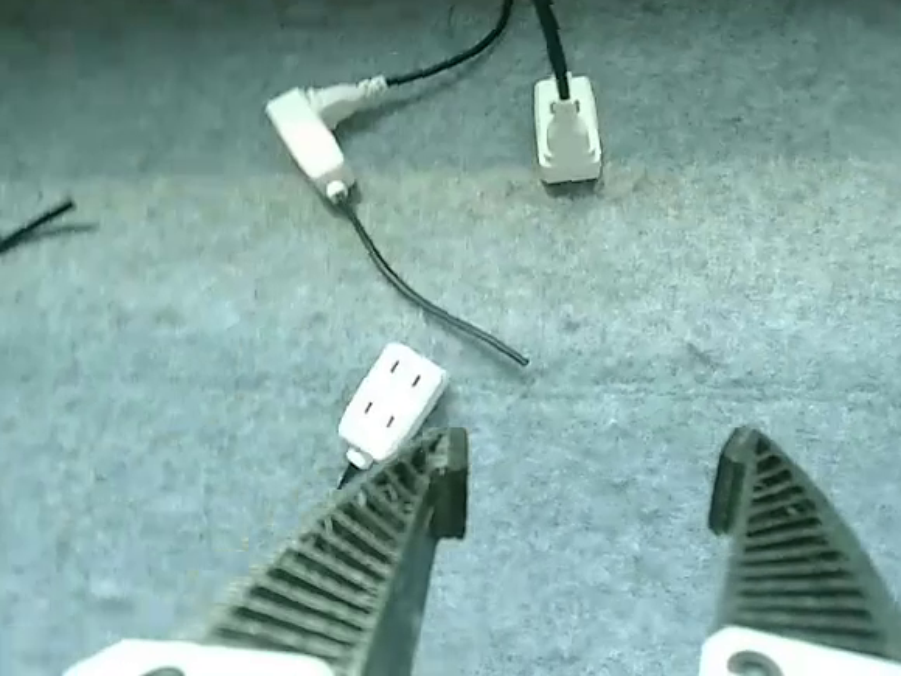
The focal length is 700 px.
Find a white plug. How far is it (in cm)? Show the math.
Position in the image: (401, 387)
Edge pixels: (352, 462), (421, 358)
Apparent size = √((421 − 352)² + (462 − 358)²) = 125 px
Real size ≈ 5.8 cm
Distance = focal length × real size / apparent size = 700 × 5.8 / 125 = 32.5 cm
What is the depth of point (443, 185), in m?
0.357
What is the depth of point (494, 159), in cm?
35.7
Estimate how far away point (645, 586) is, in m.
0.300
